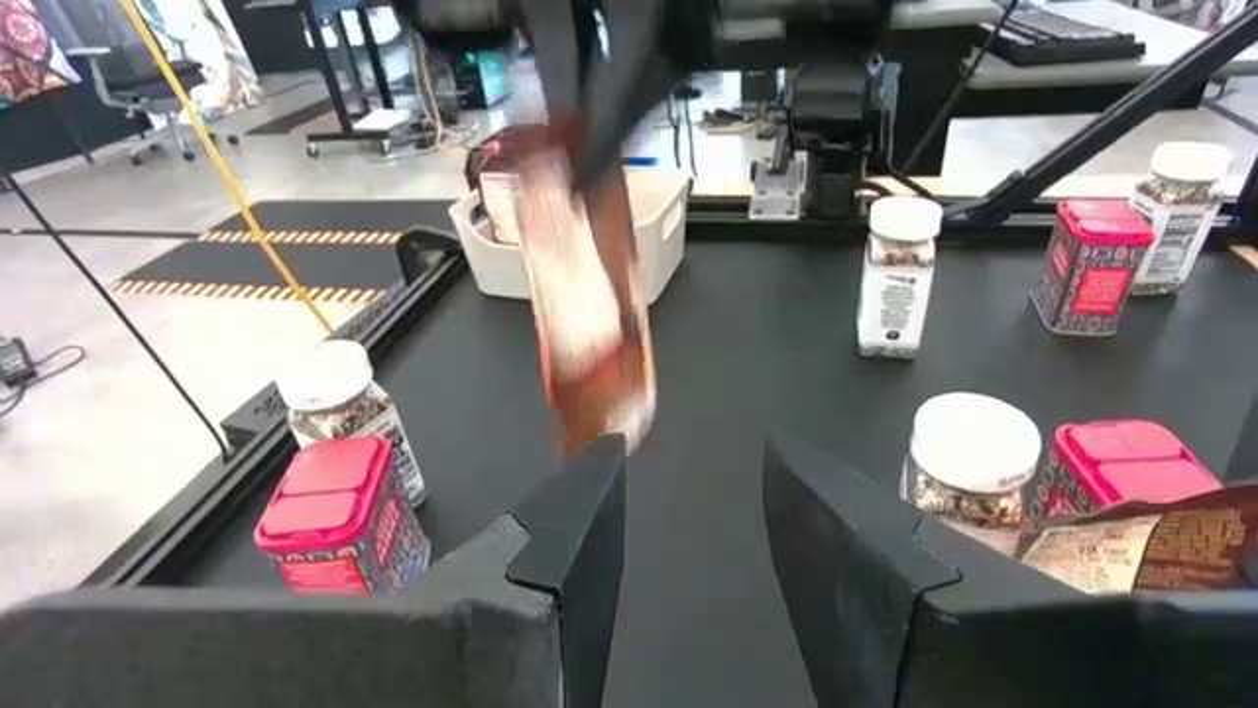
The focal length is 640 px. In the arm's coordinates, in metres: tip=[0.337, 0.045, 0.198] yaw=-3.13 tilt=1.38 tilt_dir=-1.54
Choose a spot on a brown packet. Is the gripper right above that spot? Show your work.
Brown packet: at (1137, 547)
Spot straight below the gripper: below the picture
Error right in the picture ≈ 0.153 m
Error up in the picture ≈ 0.069 m
Picture right, in the arm's axes = (cos(yaw), sin(yaw)) = (cos(-3.13), sin(-3.13)) = (-1.000, -0.012)
Picture up, in the arm's axes = (-sin(yaw), cos(yaw)) = (0.012, -1.000)
Move = error right × picture right + error up × picture up = 0.153 × (-1.000, -0.012) + 0.069 × (0.012, -1.000) = (-0.152, -0.071) m
Goal = tip + move = (0.337, 0.045) + (-0.152, -0.071) = (0.185, -0.026) m
Distance to move = √((-0.152)² + (-0.071)²) = 0.168 m
Lined up (within 0.02 m)? 0.168 ≥ 0.02, so no
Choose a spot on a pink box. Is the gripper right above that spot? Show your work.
Pink box: at (339, 531)
Spot straight below the gripper: below the picture
Error right in the picture ≈ -0.146 m
Error up in the picture ≈ 0.107 m
Picture right, in the arm's axes = (cos(yaw), sin(yaw)) = (cos(-3.13), sin(-3.13)) = (-1.000, -0.012)
Picture up, in the arm's axes = (-sin(yaw), cos(yaw)) = (0.012, -1.000)
Move = error right × picture right + error up × picture up = -0.146 × (-1.000, -0.012) + 0.107 × (0.012, -1.000) = (0.147, -0.105) m
Goal = tip + move = (0.337, 0.045) + (0.147, -0.105) = (0.484, -0.060) m
Distance to move = √(0.147² + (-0.105)²) = 0.181 m
Lined up (within 0.02 m)? 0.181 ≥ 0.02, so no
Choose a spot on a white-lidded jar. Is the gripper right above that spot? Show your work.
White-lidded jar: at (907, 217)
Spot straight below the gripper: below the picture
Error right in the picture ≈ 0.163 m
Error up in the picture ≈ 0.327 m
Picture right, in the arm's axes = (cos(yaw), sin(yaw)) = (cos(-3.13), sin(-3.13)) = (-1.000, -0.012)
Picture up, in the arm's axes = (-sin(yaw), cos(yaw)) = (0.012, -1.000)
Move = error right × picture right + error up × picture up = 0.163 × (-1.000, -0.012) + 0.327 × (0.012, -1.000) = (-0.159, -0.329) m
Goal = tip + move = (0.337, 0.045) + (-0.159, -0.329) = (0.178, -0.284) m
Distance to move = √((-0.159)² + (-0.329)²) = 0.365 m
Lined up (within 0.02 m)? 0.365 ≥ 0.02, so no
